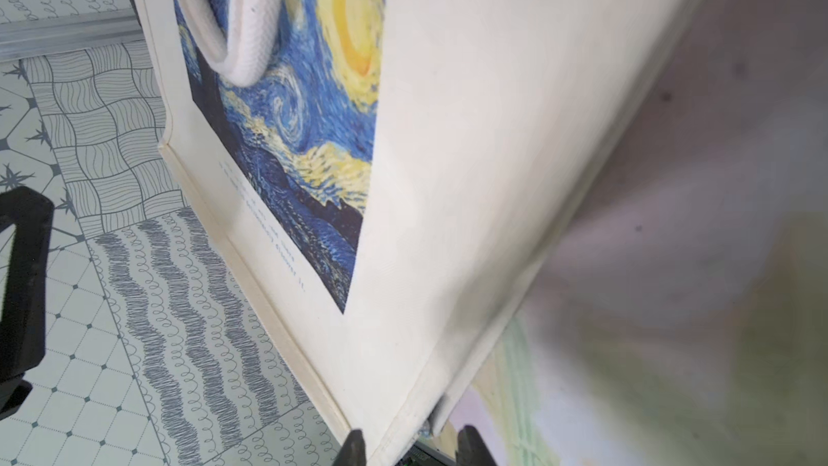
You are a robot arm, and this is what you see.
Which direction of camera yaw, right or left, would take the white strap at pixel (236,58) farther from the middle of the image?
right
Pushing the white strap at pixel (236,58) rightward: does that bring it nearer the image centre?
yes
